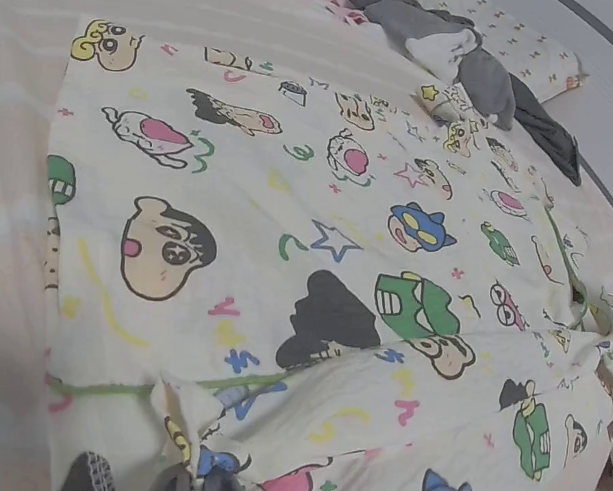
How far does the spot at (x=277, y=92) lie from the point of view of this shot in cm?
Answer:
approximately 25.6 cm
nearer the camera? the spot at (x=224, y=261) or the spot at (x=348, y=280)
Answer:
the spot at (x=224, y=261)
How far is the spot at (x=24, y=212) from where the picture was taken in cm?
Answer:
approximately 10.8 cm
